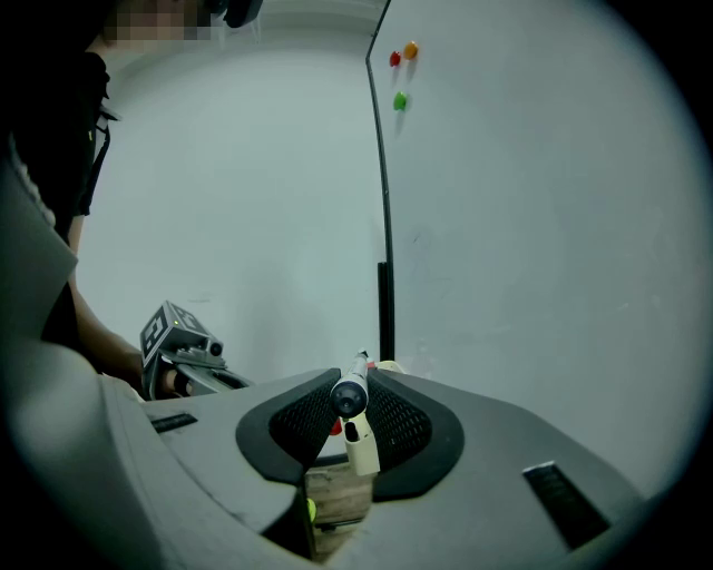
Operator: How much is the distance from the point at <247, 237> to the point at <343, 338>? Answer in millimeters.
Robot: 581 mm
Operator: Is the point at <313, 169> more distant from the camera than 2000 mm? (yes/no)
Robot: no
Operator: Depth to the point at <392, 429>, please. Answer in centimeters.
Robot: 6.4 cm
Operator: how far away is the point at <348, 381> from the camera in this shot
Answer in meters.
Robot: 0.085 m
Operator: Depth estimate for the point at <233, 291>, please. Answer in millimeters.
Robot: 589 mm
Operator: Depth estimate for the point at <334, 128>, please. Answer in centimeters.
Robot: 65.5 cm
